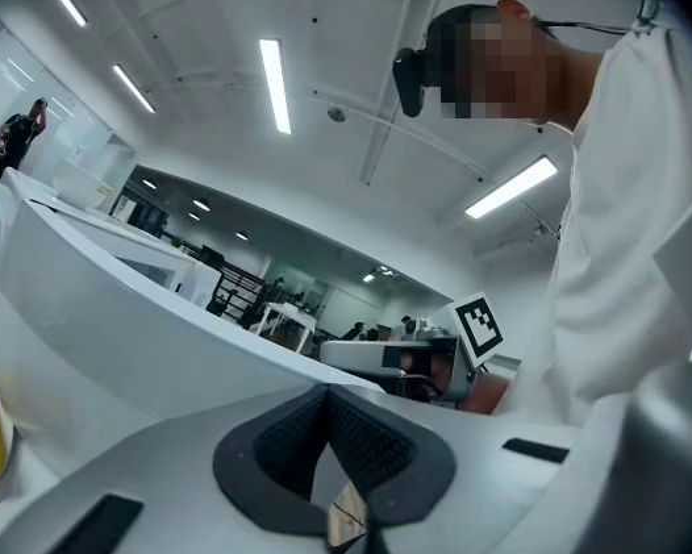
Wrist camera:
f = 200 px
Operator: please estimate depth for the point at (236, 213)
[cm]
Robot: 459.2
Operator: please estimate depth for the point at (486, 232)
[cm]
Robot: 314.2
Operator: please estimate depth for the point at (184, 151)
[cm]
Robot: 314.3
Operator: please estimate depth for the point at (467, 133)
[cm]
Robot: 192.5
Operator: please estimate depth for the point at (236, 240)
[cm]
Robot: 458.3
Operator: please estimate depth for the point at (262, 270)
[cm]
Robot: 464.9
